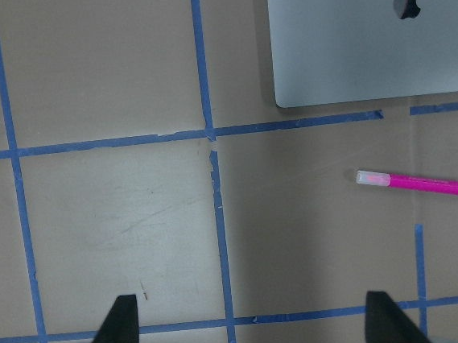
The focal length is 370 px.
Prompt: Could you tell me the side and height adjustment to line the gripper up with the pen at <412, 182> in centimeters?
Response: Right: 21.5 centimetres, then up: 1.0 centimetres.

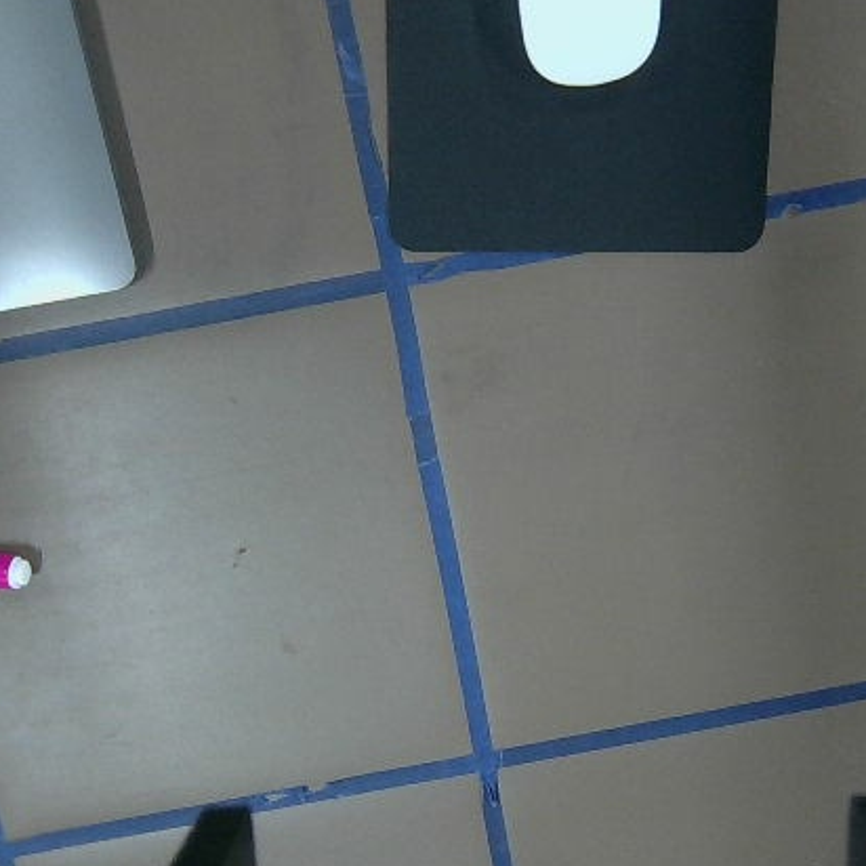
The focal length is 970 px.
Prompt: Could you tell me the side and height adjustment to line the gripper up with the mouse at <593, 22> in centimeters?
Response: Right: 3.6 centimetres, then up: 21.7 centimetres.

